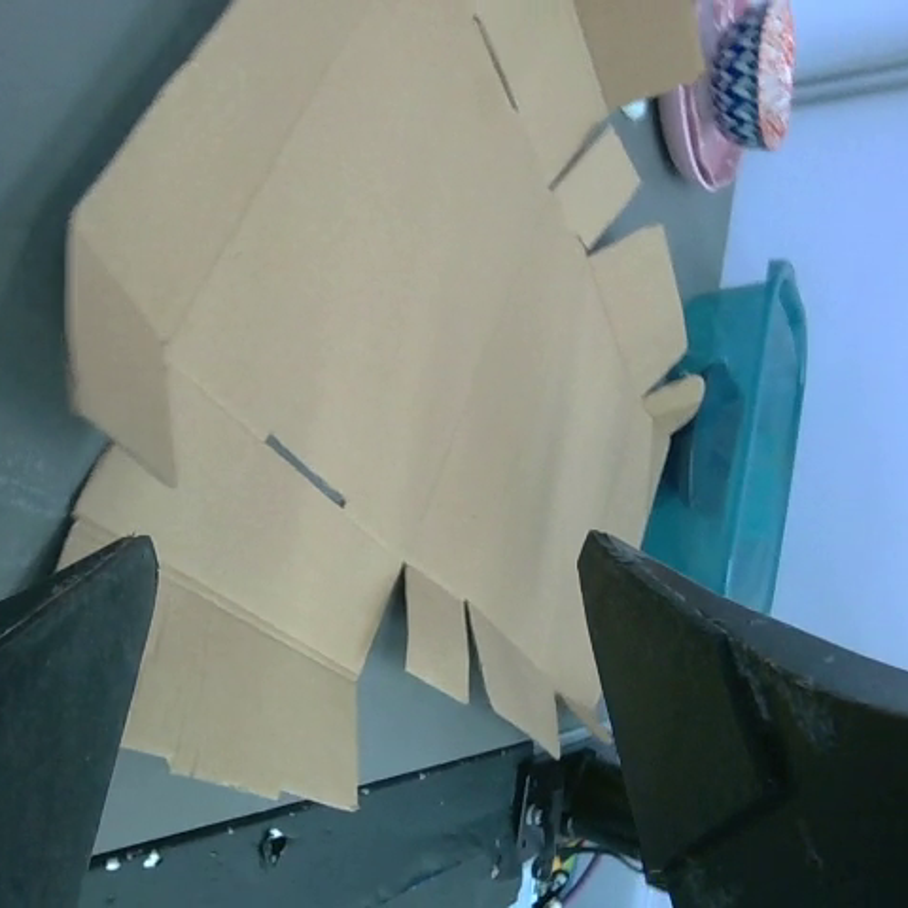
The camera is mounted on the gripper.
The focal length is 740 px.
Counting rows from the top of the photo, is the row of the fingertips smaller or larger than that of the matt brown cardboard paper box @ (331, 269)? larger
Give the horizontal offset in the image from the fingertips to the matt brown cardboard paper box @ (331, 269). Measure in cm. left 1.5 centimetres
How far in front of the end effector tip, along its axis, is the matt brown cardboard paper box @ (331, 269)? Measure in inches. 7.1 inches
